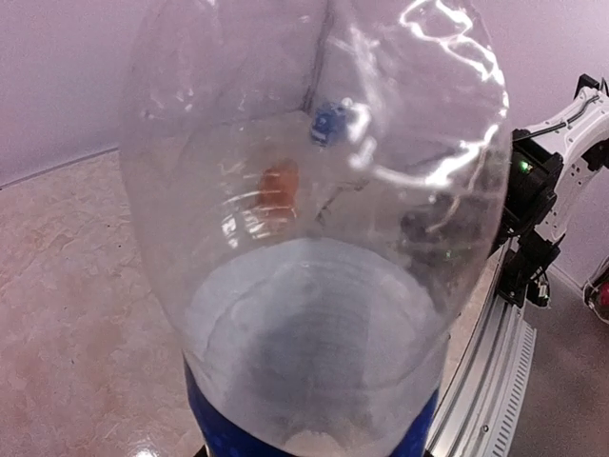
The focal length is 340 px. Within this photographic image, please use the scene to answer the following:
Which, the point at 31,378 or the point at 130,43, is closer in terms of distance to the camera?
the point at 31,378

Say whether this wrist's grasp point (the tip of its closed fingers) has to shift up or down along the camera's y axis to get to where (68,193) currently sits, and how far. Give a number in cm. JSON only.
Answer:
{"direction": "up", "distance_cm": 10.9}

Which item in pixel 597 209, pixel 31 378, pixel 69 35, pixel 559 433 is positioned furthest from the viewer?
pixel 597 209

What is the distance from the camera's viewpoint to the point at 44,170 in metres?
0.491

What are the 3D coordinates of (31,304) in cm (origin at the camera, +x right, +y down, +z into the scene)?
(-33.0, 9.0, 30.5)

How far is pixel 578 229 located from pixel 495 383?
54.7 cm

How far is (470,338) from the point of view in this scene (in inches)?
18.57

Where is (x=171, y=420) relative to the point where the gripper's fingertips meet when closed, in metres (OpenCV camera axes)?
(-0.133, 0.137, 0.182)

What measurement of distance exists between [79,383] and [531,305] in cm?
76.9

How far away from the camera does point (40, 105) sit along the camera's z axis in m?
0.427

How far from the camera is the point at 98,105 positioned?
0.527 meters

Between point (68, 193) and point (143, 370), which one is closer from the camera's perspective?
point (143, 370)

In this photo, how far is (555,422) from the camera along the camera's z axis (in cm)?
36.7

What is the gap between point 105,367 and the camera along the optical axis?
291 millimetres

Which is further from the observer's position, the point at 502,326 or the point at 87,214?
the point at 502,326

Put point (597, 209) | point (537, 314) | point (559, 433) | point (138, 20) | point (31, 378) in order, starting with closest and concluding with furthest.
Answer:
point (31, 378), point (559, 433), point (138, 20), point (537, 314), point (597, 209)

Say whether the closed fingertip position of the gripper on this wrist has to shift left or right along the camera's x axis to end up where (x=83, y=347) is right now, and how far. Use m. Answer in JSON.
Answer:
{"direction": "left", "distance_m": 0.245}

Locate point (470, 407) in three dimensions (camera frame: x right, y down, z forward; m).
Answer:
(0.221, 0.239, 0.368)

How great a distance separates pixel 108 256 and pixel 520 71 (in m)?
0.926

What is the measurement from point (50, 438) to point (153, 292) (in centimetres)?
21.7

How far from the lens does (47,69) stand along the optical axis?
400mm

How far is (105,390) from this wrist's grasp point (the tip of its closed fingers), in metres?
0.294

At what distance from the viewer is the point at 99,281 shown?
0.366 meters

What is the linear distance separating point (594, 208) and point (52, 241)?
43.86 inches

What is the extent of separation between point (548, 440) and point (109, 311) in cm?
63.4

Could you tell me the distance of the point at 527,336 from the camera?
502mm

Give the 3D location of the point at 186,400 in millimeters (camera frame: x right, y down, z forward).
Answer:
(-120, 174, 297)
